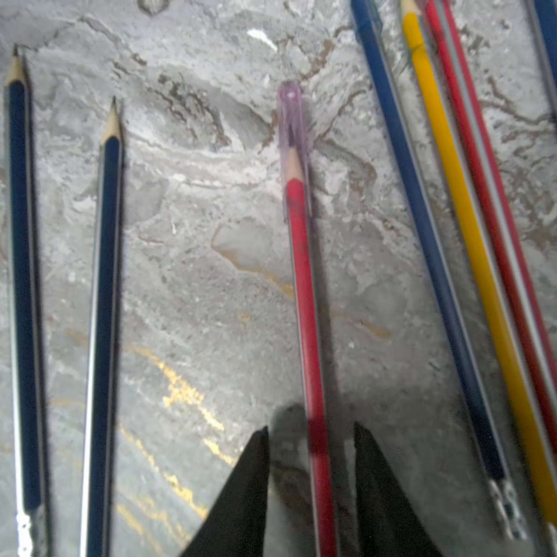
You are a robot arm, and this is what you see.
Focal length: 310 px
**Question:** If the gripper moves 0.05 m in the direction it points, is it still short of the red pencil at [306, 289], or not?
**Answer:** no

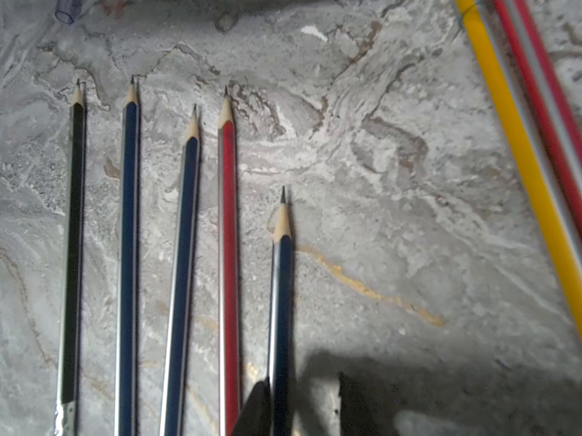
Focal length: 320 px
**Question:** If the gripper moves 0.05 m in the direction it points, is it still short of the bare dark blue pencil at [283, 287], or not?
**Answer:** no

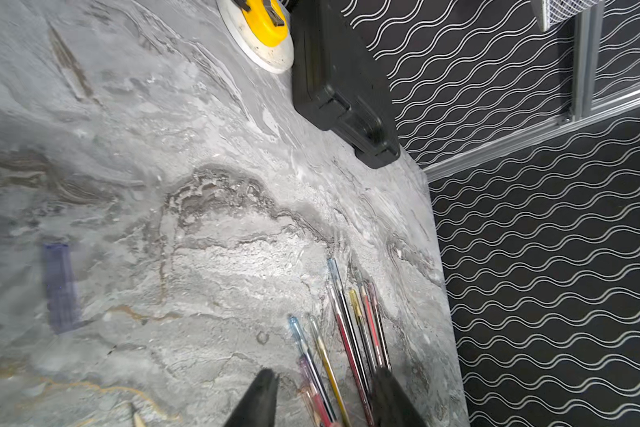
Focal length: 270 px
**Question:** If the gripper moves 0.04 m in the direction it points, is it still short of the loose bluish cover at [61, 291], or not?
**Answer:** yes

